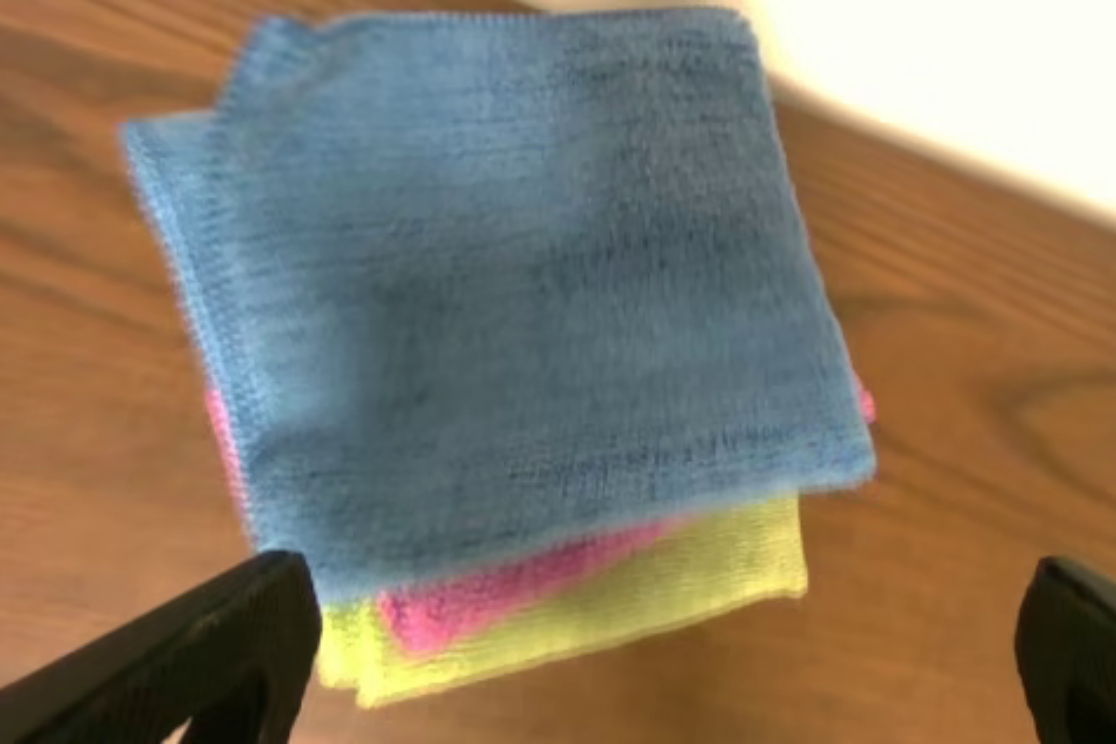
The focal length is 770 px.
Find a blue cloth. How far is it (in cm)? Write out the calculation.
Pixel: (469, 203)
Opposite edges: (197, 335), (791, 199)
Span in the image = √((791 − 197)² + (335 − 199)²) = 609 px
True span ≈ 15.2 cm
Depth = focal length × true span ÷ span in the image = 770 × 15.2 ÷ 609 = 19.2 cm
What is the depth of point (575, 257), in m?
0.198
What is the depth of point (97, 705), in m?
0.061
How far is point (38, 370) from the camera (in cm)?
22.7
